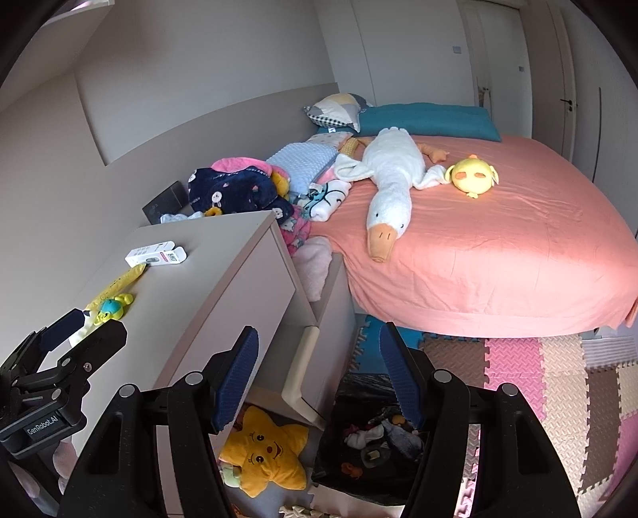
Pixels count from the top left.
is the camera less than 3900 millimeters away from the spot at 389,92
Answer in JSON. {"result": true}
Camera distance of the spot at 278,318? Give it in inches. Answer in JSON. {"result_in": 16.9}
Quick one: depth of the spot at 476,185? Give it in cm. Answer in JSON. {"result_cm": 75.9}
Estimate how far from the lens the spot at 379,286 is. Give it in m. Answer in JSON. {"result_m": 0.790}
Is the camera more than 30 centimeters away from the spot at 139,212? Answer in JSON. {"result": true}
